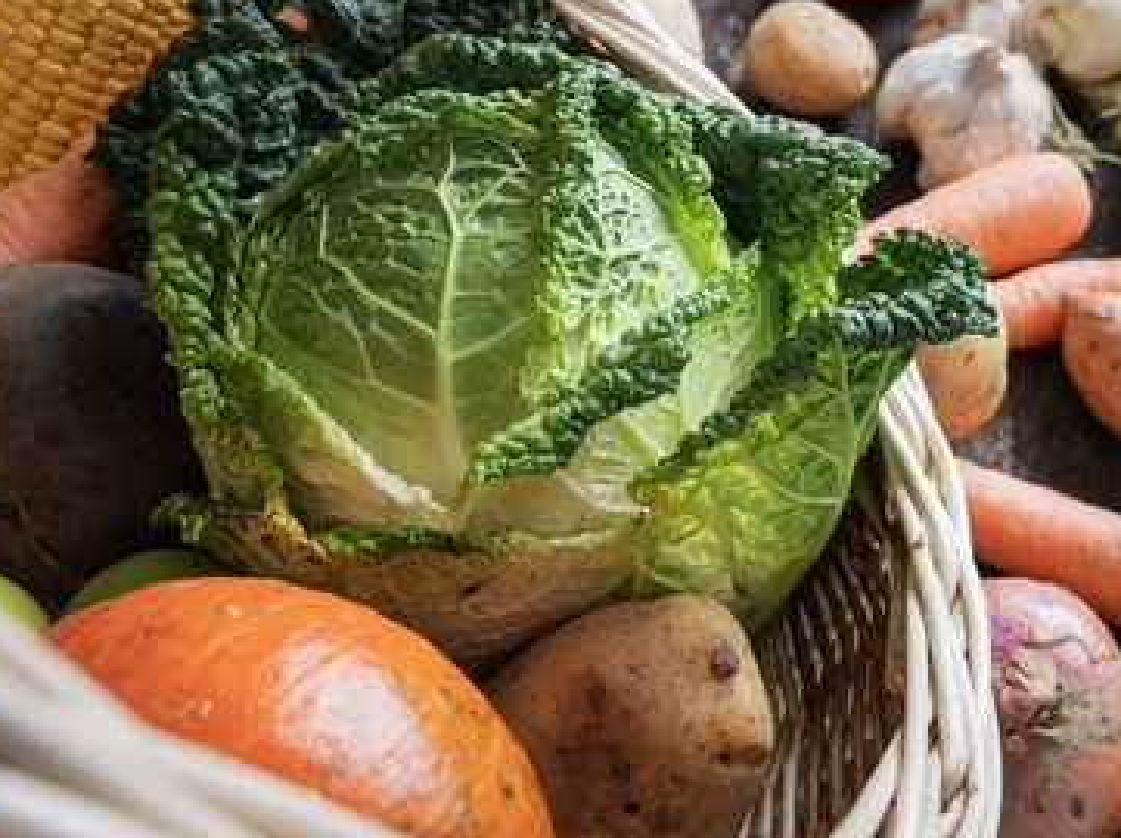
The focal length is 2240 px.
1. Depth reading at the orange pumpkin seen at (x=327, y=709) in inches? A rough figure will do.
around 19in
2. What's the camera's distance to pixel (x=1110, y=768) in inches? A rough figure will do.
around 26in
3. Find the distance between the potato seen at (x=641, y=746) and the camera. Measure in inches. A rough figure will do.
around 22in
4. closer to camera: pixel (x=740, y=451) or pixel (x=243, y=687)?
pixel (x=243, y=687)
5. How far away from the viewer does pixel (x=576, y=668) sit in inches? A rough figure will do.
around 22in
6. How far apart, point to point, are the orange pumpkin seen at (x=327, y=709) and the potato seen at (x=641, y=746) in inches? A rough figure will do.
around 4in
